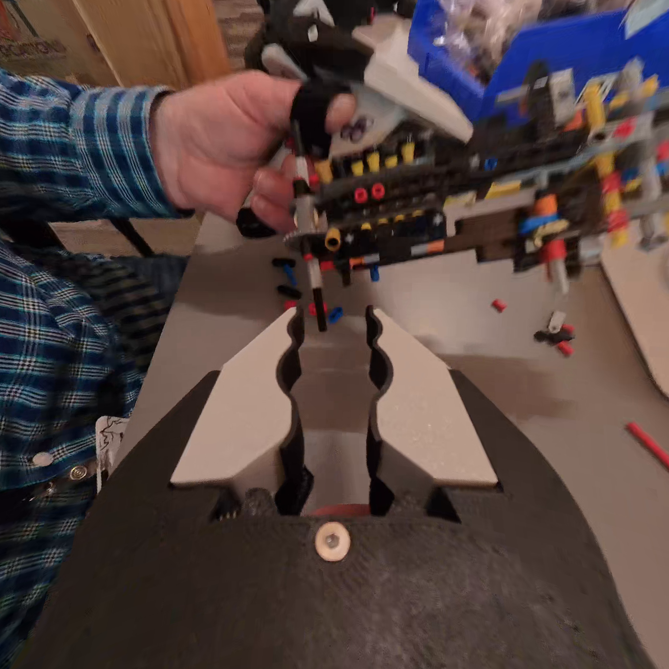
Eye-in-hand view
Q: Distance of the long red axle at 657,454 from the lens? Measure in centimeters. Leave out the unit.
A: 18.1
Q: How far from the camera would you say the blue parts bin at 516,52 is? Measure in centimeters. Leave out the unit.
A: 28.0
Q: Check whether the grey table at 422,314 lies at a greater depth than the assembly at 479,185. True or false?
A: True
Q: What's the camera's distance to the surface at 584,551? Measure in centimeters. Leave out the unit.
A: 5.1
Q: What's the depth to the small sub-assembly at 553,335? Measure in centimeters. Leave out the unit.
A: 22.4
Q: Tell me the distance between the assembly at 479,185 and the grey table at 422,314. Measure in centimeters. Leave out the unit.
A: 12.1
